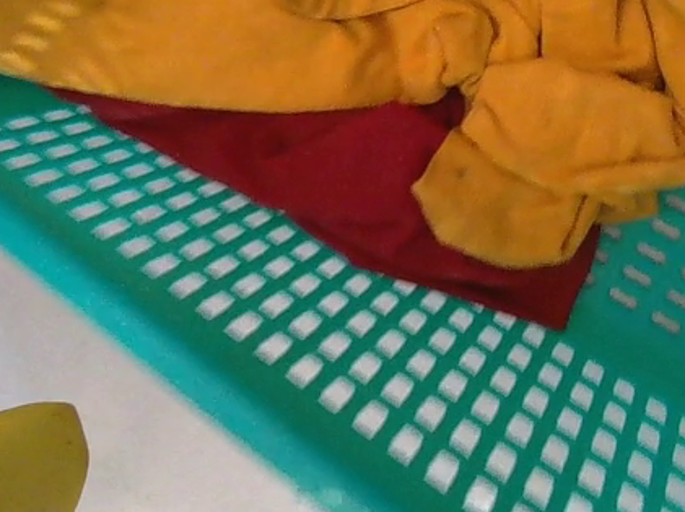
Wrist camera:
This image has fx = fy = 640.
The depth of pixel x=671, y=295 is 20.3 cm.
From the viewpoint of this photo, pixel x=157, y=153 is 23.6 cm away.
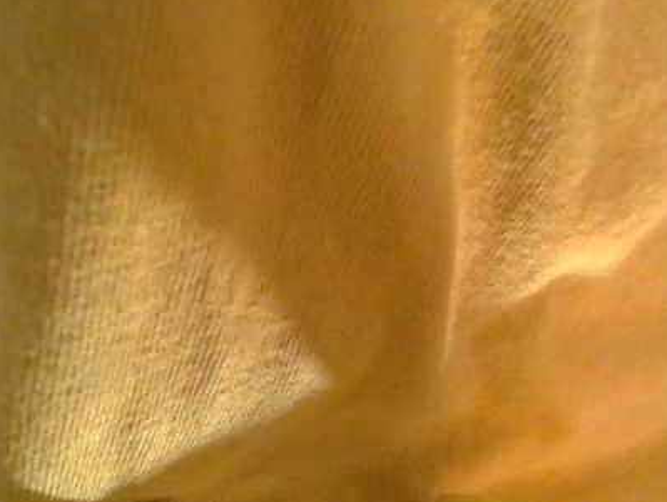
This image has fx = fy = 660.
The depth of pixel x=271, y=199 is 6.8 cm.
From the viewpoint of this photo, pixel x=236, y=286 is 6.8 cm away.
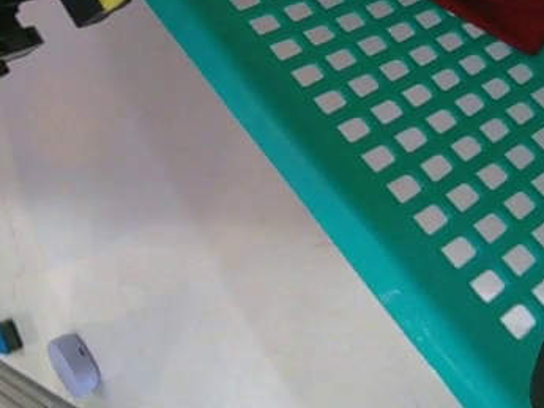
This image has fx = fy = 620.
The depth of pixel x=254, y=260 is 36.6 cm.
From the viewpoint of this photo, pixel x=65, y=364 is 57.3 cm away.
